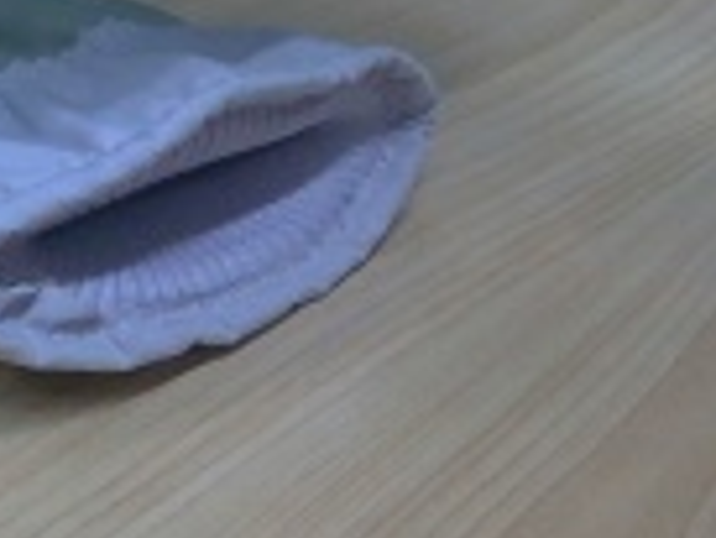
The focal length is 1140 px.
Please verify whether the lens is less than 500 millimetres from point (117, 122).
yes
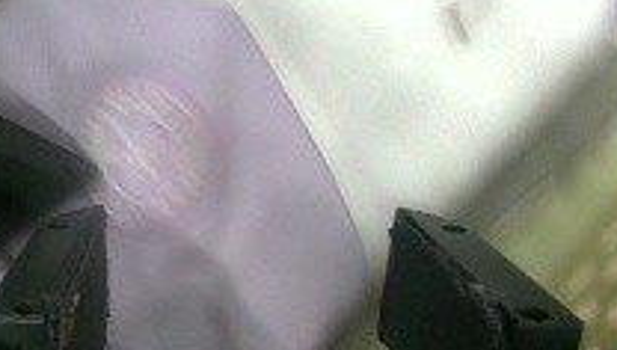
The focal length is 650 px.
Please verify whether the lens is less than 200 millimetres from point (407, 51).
yes
